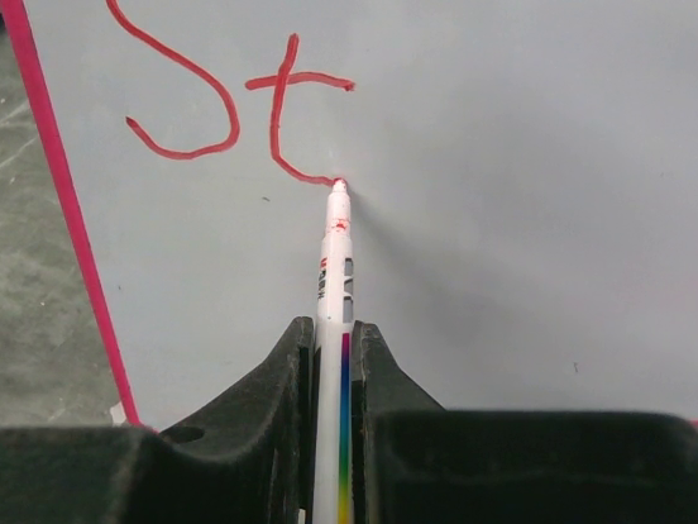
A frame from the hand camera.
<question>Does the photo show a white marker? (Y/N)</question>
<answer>Y.</answer>
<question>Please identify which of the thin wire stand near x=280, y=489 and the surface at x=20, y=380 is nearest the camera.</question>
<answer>I can't spot any thin wire stand.</answer>
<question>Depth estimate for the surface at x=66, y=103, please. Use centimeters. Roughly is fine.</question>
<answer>17 cm.</answer>
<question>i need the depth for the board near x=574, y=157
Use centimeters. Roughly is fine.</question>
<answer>20 cm.</answer>
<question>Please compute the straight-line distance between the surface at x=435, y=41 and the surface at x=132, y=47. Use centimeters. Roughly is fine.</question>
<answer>9 cm.</answer>
